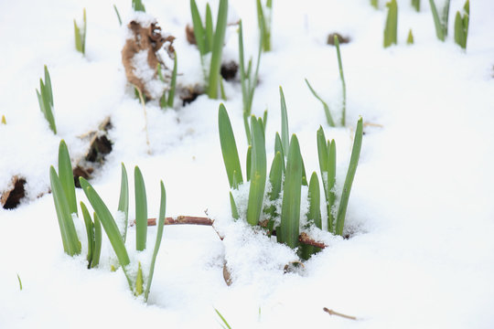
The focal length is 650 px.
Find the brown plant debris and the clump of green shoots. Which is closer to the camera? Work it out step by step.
Brown plant debris: pixel (146, 56), depth ≈ 74.5 cm
Clump of green shoots: pixel (286, 181), depth ≈ 52.7 cm
Compare the depths: 52.7 < 74.5
Closer: clump of green shoots
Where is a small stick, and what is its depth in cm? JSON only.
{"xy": [338, 313], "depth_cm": 48.5}
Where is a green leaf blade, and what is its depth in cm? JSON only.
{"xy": [140, 211], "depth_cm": 50.8}
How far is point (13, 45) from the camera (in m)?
0.82
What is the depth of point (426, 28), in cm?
86.5
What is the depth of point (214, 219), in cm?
56.2
